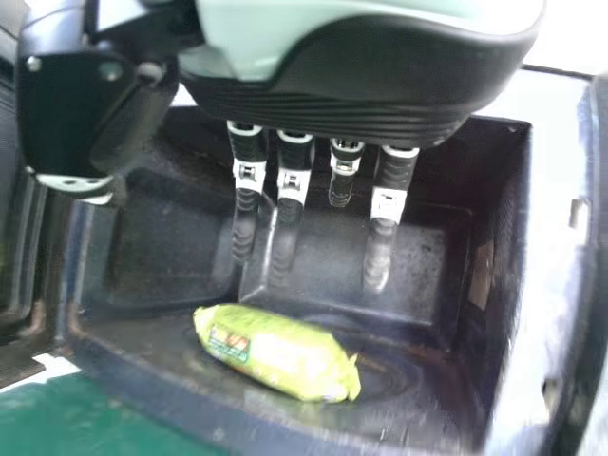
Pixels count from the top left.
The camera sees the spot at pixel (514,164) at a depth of 19.7 centimetres.
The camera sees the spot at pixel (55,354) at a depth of 21.8 centimetres.
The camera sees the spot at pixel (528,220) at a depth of 15.7 centimetres.
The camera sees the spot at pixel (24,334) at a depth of 18.5 centimetres.
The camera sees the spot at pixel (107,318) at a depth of 25.8 centimetres.
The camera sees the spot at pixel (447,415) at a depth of 20.2 centimetres.
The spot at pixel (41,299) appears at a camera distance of 20.5 centimetres.
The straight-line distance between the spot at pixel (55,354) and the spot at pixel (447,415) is 30.8 centimetres.
